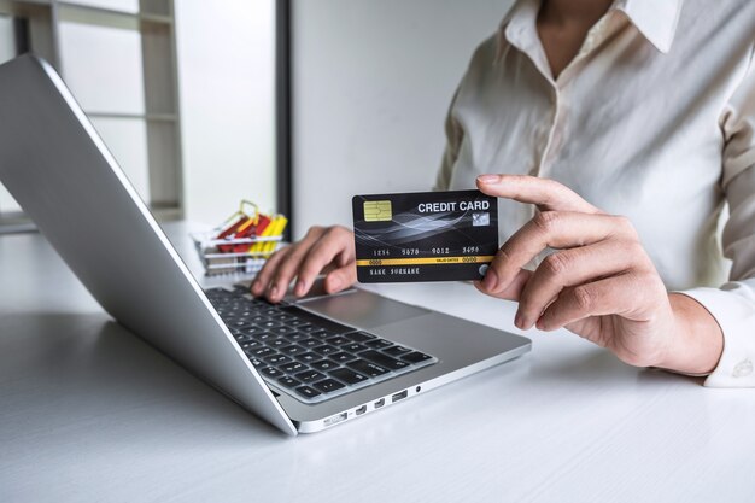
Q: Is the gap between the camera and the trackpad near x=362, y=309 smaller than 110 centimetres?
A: Yes
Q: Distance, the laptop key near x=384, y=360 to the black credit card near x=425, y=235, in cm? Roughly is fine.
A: 9
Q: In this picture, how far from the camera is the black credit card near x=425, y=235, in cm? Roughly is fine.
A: 48
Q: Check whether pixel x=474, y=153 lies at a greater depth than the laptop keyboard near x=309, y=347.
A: Yes
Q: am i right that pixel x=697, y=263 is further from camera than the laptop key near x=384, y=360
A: Yes
